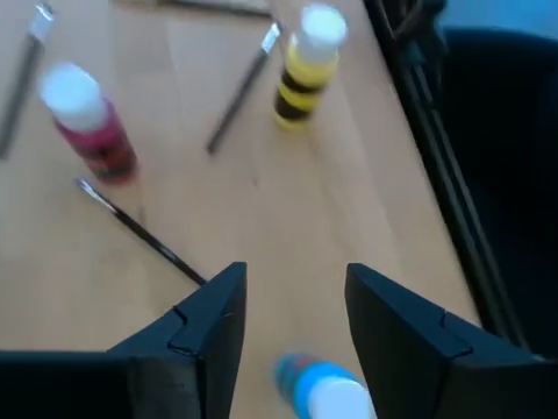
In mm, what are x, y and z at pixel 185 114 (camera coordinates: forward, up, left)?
(298, 76, 75)

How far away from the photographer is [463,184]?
1.052 ft

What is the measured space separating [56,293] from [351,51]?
31.0cm

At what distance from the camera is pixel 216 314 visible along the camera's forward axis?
0.233ft

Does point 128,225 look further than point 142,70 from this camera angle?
No

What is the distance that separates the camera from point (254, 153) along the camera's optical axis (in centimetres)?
29.9

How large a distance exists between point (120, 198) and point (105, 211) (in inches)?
0.55

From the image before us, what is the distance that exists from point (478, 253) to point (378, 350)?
0.867 feet

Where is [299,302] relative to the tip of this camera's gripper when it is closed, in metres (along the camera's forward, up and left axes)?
(0.162, -0.046, -0.010)

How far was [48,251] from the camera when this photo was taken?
0.251 m

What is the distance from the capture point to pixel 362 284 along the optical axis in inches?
3.57

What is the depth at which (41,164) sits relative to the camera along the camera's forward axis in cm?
26.7

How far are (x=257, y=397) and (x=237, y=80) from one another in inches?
9.59

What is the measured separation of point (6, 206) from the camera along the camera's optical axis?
0.836 feet

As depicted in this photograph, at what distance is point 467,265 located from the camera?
1.002 ft

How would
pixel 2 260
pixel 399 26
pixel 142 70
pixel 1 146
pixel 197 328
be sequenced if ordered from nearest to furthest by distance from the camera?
1. pixel 197 328
2. pixel 2 260
3. pixel 1 146
4. pixel 142 70
5. pixel 399 26

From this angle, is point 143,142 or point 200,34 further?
point 200,34

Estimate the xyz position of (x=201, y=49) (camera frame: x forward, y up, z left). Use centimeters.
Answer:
(31.8, 13.6, 6.6)

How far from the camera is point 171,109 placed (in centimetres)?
29.7

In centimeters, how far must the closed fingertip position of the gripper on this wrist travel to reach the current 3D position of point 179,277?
17.2

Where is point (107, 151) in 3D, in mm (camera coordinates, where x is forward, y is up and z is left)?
(224, 35, 104)

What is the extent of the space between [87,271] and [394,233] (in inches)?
9.04

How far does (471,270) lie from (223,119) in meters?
0.231

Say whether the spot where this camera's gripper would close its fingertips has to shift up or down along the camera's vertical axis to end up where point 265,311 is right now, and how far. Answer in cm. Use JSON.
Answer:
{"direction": "down", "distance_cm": 5.2}

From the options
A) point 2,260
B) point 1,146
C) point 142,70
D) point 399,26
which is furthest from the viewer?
point 399,26

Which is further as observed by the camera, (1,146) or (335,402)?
(1,146)

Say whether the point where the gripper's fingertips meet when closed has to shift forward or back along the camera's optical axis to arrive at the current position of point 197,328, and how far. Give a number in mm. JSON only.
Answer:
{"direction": "back", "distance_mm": 44}
